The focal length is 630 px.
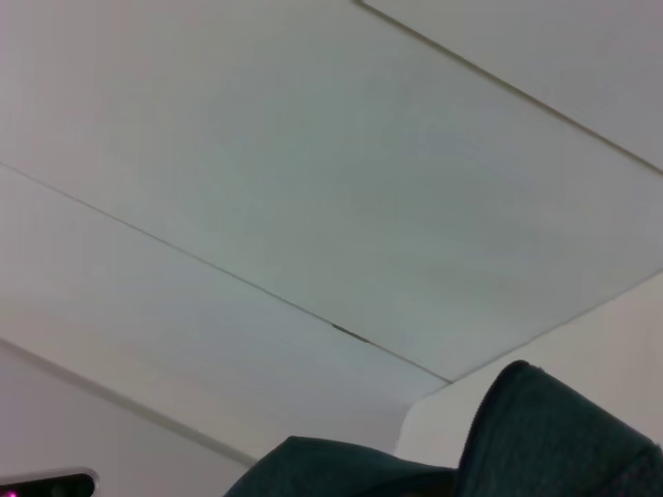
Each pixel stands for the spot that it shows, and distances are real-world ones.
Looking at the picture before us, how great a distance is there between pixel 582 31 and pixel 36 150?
43.1 centimetres

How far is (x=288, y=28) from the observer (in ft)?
1.127

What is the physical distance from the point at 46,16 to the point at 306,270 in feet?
0.891

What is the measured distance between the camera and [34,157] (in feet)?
1.768

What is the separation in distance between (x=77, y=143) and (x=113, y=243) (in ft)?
0.494

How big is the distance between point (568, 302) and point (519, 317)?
4.4 cm

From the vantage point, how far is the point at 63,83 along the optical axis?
1.448 ft

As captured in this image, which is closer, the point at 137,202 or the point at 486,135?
the point at 486,135

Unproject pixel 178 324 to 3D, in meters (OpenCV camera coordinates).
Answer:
(-0.190, 0.089, 0.748)

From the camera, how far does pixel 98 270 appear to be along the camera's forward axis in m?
0.697

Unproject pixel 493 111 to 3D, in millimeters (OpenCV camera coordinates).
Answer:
(89, -80, 364)

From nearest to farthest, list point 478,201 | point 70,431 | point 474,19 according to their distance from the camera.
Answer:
point 474,19, point 478,201, point 70,431

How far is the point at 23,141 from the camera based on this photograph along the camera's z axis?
523mm

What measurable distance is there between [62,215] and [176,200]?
16.3 centimetres

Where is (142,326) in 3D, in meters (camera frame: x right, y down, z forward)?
(-0.248, 0.097, 0.797)

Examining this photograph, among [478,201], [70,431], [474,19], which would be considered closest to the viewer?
[474,19]

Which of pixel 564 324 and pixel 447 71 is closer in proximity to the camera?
pixel 447 71

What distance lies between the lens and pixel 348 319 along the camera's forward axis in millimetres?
603

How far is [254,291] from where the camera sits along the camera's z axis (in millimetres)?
608

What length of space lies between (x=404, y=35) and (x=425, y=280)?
0.235 m

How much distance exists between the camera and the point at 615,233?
431mm

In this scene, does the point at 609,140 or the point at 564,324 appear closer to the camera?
the point at 609,140

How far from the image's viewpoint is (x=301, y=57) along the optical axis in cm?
35.7
